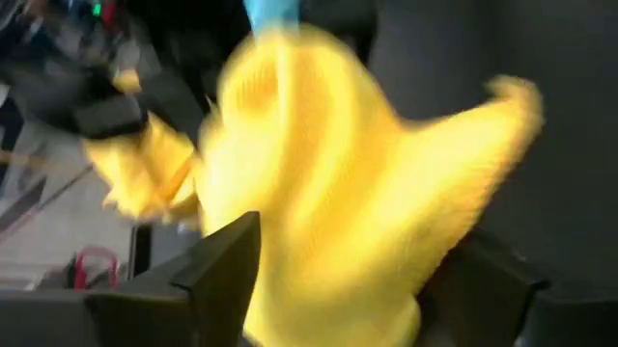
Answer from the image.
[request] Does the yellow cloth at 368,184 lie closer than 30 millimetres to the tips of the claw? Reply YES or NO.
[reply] YES
